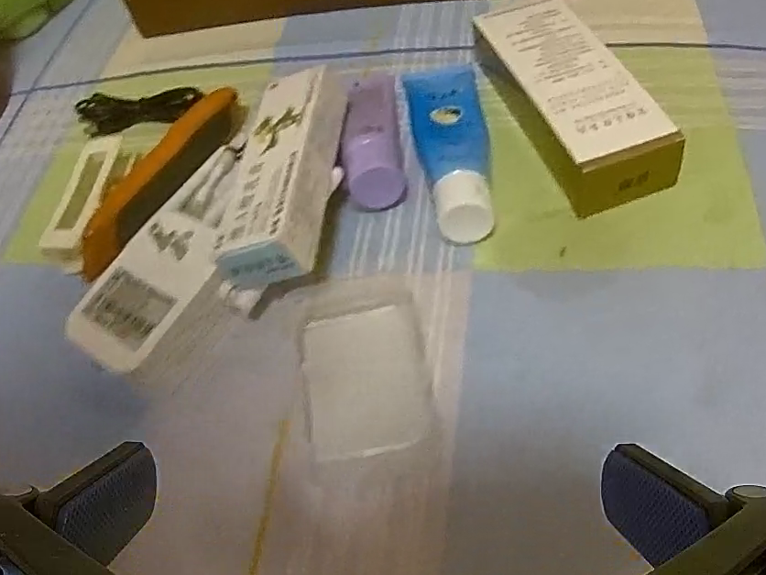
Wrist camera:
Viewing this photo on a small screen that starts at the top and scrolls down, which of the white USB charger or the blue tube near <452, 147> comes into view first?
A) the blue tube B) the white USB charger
A)
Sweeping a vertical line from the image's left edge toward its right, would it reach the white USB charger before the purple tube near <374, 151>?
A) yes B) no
A)
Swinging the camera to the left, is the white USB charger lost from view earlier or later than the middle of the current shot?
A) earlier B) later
B)
